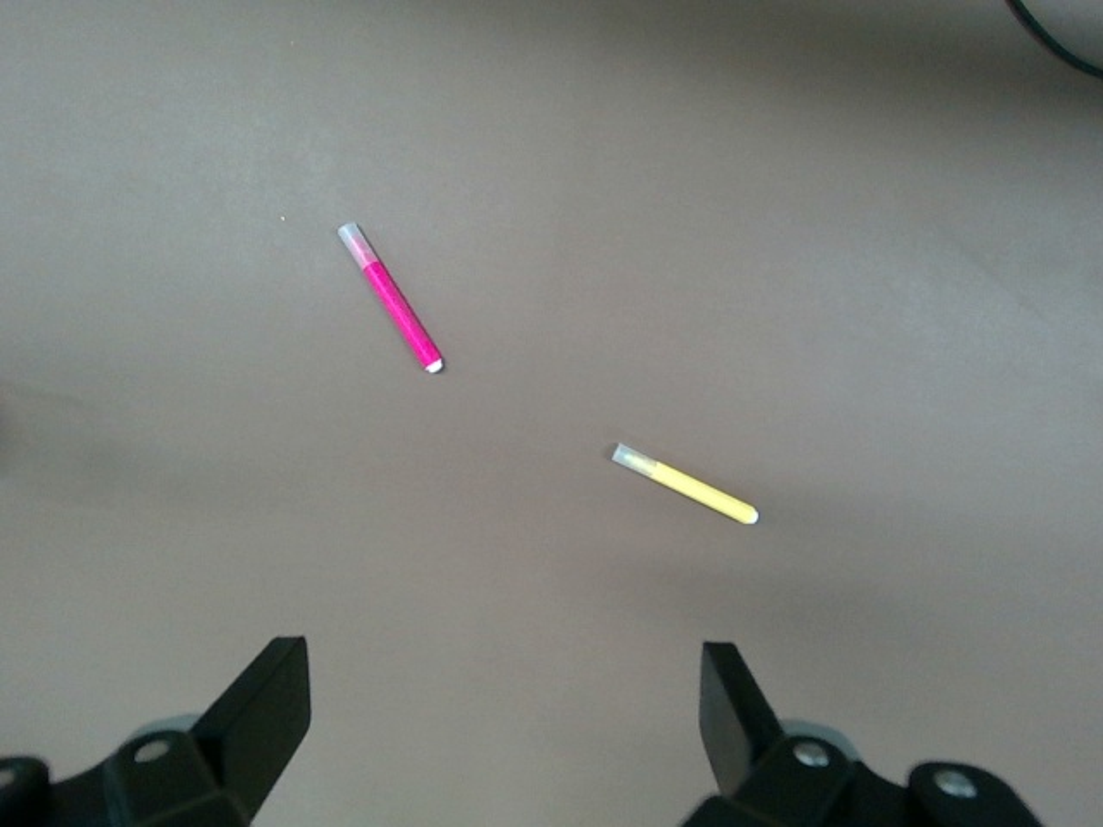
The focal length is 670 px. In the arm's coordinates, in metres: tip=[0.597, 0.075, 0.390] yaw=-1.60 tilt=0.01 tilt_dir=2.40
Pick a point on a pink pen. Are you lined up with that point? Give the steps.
Pink pen: pixel (350, 233)
Going straight down, the gripper lands at: (540, 430)
Offset right in the picture: about -0.147 m
Offset up in the picture: about 0.162 m
Picture right, in the arm's axes = (cos(yaw), sin(yaw)) = (cos(-1.60), sin(-1.60)) = (-0.029, -1.000)
Picture up, in the arm's axes = (-sin(yaw), cos(yaw)) = (1.000, -0.029)
Move = offset right * picture right + offset up * picture up = -0.147 * (-0.029, -1.000) + 0.162 * (1.000, -0.029) = (0.166, 0.142) m
Goal = tip + move = (0.597, 0.075) + (0.166, 0.142) = (0.763, 0.217) m
Distance to move = sqrt(0.166^2 + 0.142^2) = 0.218 m
Lined up (within 0.02 m)? 0.218 >= 0.02, so no
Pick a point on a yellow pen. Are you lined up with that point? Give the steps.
Yellow pen: pixel (629, 457)
Going straight down, the gripper lands at: (540, 430)
Offset right in the picture: about 0.075 m
Offset up in the picture: about -0.023 m
Picture right, in the arm's axes = (cos(yaw), sin(yaw)) = (cos(-1.60), sin(-1.60)) = (-0.029, -1.000)
Picture up, in the arm's axes = (-sin(yaw), cos(yaw)) = (1.000, -0.029)
Move = offset right * picture right + offset up * picture up = 0.075 * (-0.029, -1.000) + (-0.023) * (1.000, -0.029) = (-0.025, -0.074) m
Goal = tip + move = (0.597, 0.075) + (-0.025, -0.074) = (0.572, 0.001) m
Distance to move = sqrt((-0.025)^2 + (-0.074)^2) = 0.078 m
Lined up (within 0.02 m)? 0.078 >= 0.02, so no
